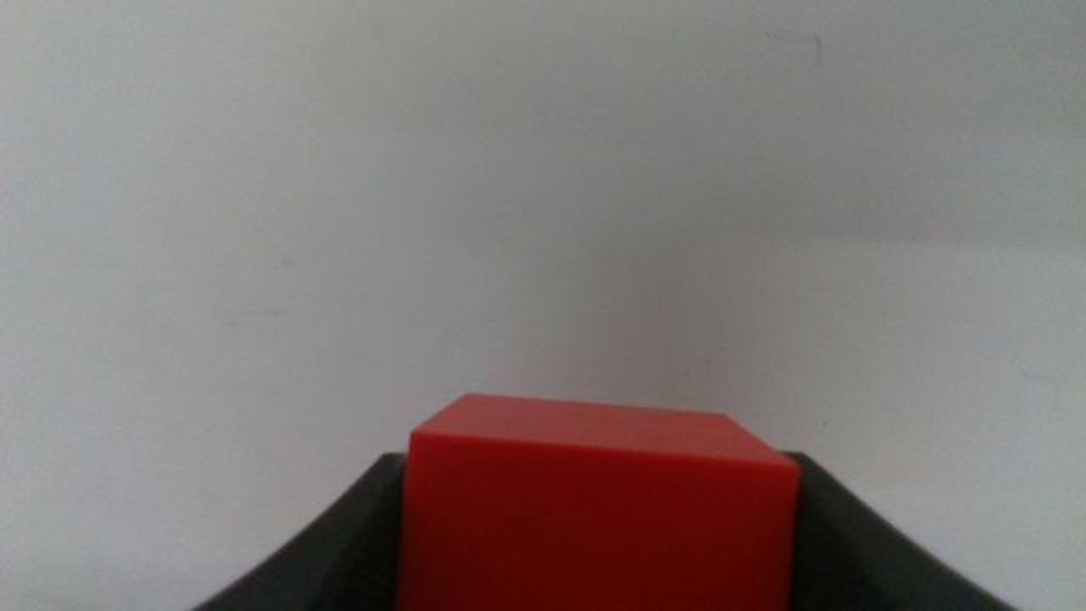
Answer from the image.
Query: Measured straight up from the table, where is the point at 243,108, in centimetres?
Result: 0.0 centimeters.
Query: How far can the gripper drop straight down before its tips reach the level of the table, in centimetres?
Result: 5.9 centimeters.
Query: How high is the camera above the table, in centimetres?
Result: 18.2 centimeters.
